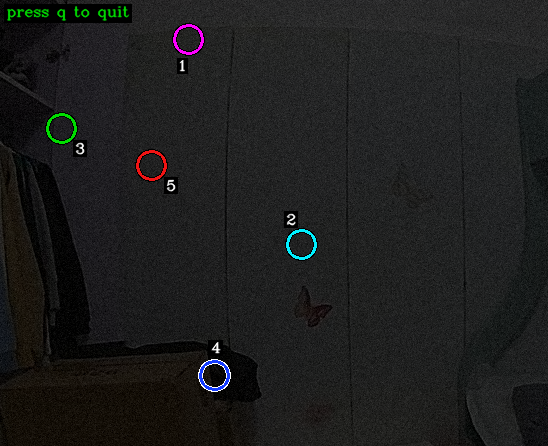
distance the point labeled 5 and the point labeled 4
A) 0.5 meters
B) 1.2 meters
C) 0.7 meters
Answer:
C
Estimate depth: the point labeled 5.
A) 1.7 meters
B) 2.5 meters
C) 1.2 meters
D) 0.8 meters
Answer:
A
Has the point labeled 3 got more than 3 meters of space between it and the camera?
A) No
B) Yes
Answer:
A
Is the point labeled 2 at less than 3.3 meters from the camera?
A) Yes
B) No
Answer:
A
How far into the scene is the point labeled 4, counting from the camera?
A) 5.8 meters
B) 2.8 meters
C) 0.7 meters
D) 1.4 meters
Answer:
D
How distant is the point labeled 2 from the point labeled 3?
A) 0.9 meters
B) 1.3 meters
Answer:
A
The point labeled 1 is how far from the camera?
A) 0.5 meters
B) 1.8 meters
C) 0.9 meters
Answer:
B
